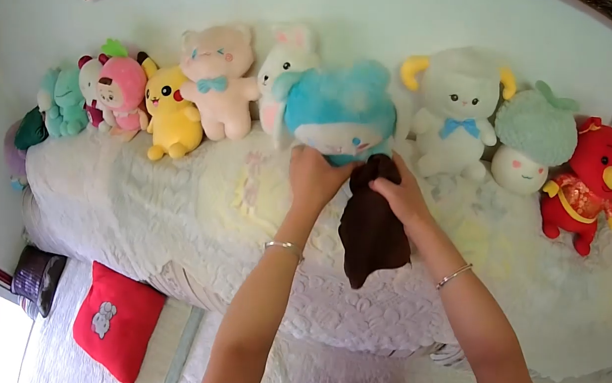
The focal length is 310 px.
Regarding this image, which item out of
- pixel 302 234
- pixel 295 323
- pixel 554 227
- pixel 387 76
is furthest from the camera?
pixel 295 323

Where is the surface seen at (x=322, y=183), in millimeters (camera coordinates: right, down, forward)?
(24, -12, 438)

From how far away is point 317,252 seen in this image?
578mm

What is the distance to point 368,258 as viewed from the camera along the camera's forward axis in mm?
448

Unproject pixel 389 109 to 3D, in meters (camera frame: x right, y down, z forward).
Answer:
(0.105, -0.107, 0.369)

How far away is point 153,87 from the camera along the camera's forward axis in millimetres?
607

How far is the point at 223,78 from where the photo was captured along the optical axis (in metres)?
0.540

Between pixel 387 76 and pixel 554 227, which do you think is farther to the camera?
pixel 554 227

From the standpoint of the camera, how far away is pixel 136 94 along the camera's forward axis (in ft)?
2.040

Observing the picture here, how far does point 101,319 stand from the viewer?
0.836 metres

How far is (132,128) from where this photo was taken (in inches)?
27.71

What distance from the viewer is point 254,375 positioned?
1.031 feet

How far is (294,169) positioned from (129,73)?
49.5cm

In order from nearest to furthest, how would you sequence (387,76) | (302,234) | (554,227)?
(387,76) → (302,234) → (554,227)

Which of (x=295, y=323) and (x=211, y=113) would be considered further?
(x=295, y=323)

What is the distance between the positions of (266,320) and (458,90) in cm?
43.4

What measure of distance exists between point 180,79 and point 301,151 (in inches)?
13.39

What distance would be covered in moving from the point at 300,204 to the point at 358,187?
9.1cm

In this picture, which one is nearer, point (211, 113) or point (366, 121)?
point (366, 121)

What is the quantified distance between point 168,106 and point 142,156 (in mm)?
165

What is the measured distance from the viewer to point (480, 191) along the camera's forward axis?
0.516 m

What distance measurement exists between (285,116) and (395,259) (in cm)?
27.1

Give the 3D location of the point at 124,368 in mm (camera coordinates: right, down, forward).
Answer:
(-631, 577, 769)
